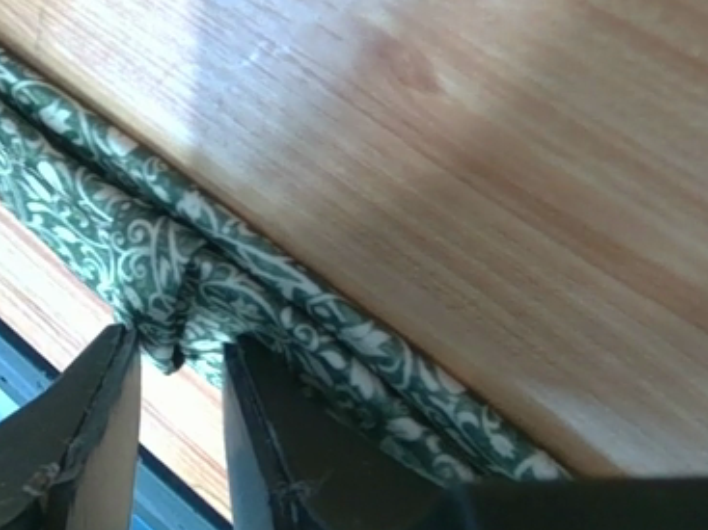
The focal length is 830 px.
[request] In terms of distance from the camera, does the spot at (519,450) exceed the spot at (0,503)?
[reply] Yep
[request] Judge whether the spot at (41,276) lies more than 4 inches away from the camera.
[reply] Yep
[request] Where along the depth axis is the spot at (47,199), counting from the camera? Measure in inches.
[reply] 5.4
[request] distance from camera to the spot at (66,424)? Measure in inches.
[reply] 3.6
